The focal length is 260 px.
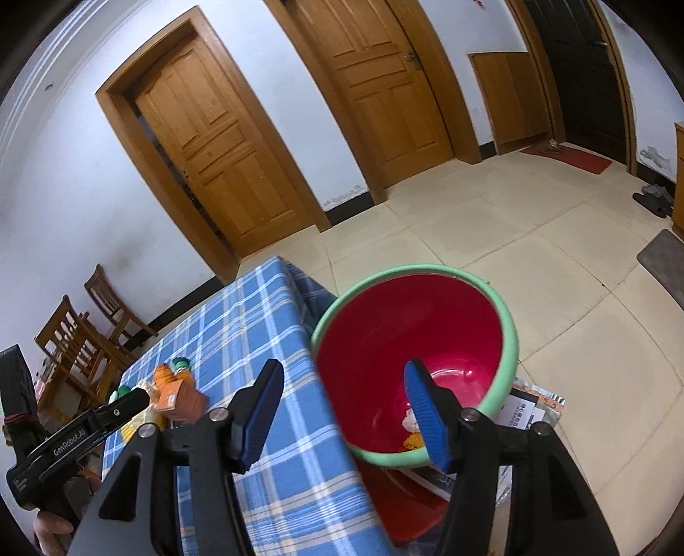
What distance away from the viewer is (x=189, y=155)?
1.591 meters

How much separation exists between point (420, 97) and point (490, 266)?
156.0 cm

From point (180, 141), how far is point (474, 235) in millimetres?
2157

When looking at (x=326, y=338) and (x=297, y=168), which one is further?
(x=297, y=168)

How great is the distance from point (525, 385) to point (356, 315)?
0.339 metres

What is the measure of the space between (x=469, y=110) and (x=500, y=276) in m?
1.453

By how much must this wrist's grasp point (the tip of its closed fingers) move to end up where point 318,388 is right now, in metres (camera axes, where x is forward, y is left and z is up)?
(0.117, 0.025, -0.053)

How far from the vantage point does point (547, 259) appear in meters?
0.836

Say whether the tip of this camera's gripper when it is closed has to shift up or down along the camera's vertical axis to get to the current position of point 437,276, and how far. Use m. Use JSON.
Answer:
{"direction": "up", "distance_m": 0.062}

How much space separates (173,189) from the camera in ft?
5.088

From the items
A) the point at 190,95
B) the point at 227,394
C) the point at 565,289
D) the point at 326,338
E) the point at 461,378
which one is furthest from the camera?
the point at 190,95

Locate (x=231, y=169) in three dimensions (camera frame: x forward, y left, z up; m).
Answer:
(1.715, 0.856, 0.980)

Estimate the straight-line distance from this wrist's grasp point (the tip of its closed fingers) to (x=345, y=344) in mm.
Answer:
246

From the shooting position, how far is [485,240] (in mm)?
1088

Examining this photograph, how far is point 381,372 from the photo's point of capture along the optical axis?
0.436m

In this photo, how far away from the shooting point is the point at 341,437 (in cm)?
20.1

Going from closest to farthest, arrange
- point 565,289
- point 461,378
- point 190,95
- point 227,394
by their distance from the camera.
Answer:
point 227,394 → point 461,378 → point 565,289 → point 190,95

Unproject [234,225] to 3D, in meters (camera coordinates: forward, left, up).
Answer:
(2.030, 0.918, 0.606)

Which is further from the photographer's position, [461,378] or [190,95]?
[190,95]

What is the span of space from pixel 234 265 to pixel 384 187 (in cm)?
139.9

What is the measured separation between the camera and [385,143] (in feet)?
5.761

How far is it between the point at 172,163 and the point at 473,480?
2.447 m

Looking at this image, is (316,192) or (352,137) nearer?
(352,137)

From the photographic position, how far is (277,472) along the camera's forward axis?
0.632 ft

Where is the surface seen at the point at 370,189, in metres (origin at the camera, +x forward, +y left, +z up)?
(1.749, -0.191, 0.766)

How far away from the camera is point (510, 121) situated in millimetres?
1464

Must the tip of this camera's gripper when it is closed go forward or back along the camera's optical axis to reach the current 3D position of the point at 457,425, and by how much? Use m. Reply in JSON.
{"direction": "back", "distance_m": 0.058}
